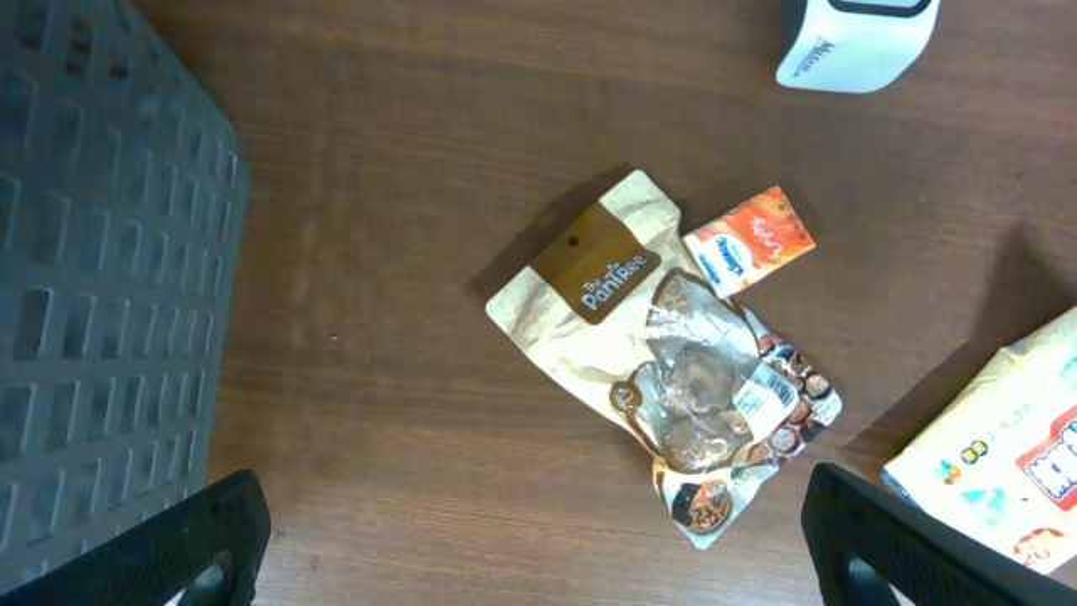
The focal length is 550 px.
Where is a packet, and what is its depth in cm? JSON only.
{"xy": [611, 312], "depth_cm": 36.4}
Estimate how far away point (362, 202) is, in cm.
40.3
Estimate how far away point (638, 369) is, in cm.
37.2
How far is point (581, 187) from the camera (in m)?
0.410
